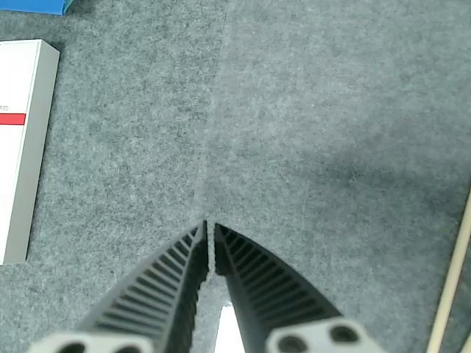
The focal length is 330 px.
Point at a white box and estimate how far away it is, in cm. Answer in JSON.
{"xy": [23, 140], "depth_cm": 26.7}
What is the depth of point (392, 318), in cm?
20.6
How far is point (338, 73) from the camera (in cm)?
23.3
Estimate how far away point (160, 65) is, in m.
0.270
